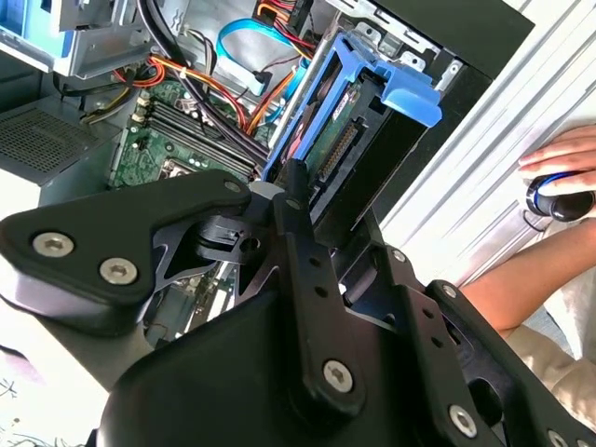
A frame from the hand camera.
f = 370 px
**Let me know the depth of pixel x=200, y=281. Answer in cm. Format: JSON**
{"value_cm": 51.9}

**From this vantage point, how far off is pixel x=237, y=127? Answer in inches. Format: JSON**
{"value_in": 13.9}

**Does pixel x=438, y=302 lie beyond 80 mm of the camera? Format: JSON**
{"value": true}

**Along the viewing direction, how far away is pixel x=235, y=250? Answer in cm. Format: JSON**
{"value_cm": 11.7}

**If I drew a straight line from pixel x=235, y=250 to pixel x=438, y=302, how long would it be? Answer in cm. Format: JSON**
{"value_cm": 6.5}

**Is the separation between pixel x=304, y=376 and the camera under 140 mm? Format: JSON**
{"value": true}

